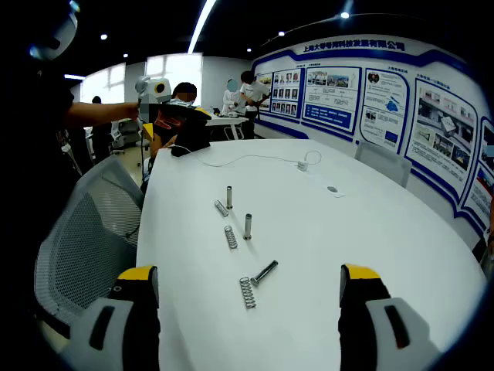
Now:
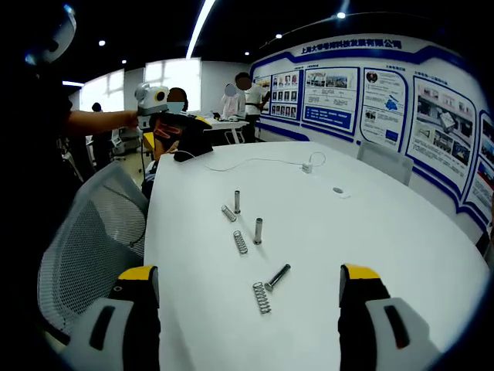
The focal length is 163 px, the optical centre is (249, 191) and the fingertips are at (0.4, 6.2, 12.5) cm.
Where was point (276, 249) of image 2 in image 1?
[265, 245]
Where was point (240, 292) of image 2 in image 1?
[228, 287]
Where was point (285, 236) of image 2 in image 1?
[276, 233]
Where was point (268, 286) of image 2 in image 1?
[254, 281]
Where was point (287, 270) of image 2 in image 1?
[274, 266]
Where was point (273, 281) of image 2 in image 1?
[259, 277]
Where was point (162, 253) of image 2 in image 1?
[155, 246]
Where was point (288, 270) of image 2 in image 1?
[275, 267]
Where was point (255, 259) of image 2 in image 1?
[244, 254]
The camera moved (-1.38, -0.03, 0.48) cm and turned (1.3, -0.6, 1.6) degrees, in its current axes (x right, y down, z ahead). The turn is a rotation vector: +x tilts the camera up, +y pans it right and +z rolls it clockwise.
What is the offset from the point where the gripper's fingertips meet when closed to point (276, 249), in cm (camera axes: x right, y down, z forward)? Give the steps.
Same point in image 1: (265, 245)
Lens distortion: small
Without the rotation = (265, 245) rotated by (-1.3, 0.6, -1.6) degrees = (268, 249)
Disparity in x = 268 - 276 = -8 px, too small to triangulate
Depth by eye: about 30.0 cm
Right of the camera: about 5.2 cm
Down from the camera: about 11.2 cm
Offset = (right, down, depth) - fingertips = (5.2, 11.2, 30.0) - (0.4, 6.2, 12.5) = (4.8, 5.0, 17.5) cm
If I closed now, would that point be between the fingertips? no
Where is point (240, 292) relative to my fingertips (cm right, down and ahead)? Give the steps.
Same point in image 1: (228, 287)
Lens distortion: too large to triangulate
Depth by eye: about 21.8 cm
Right of the camera: about -1.5 cm
Down from the camera: about 15.7 cm
Offset = (right, down, depth) - fingertips = (-1.5, 15.7, 21.8) - (0.4, 6.2, 12.5) = (-1.9, 9.5, 9.3) cm
If I closed now, would that point be between the fingertips? no
